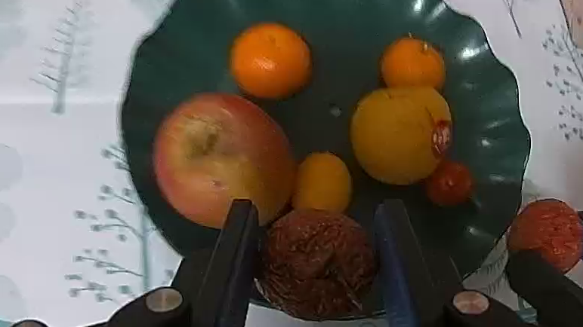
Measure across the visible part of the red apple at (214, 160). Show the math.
Real size ≈ 6.6 cm
Opposite edges: (153, 160), (293, 160)
Apparent size = 293 - 153 = 140 px
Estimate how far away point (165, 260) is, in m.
0.230
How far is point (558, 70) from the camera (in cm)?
33.8
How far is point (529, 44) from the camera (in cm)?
34.8
